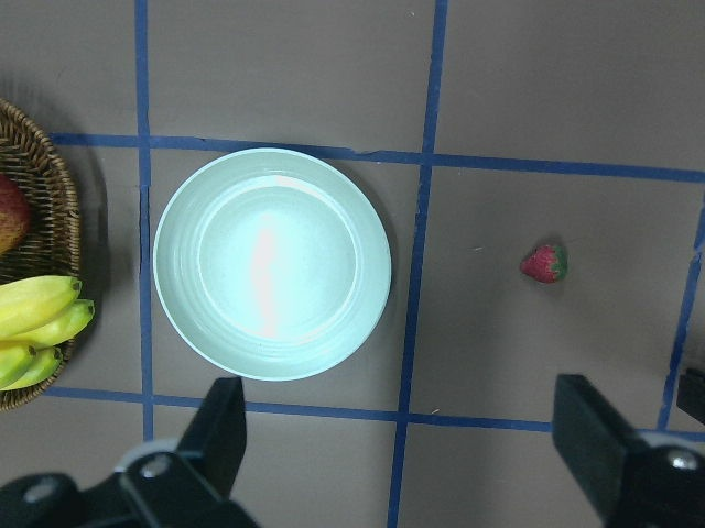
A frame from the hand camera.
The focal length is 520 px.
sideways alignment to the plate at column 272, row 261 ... Left 0.095 metres
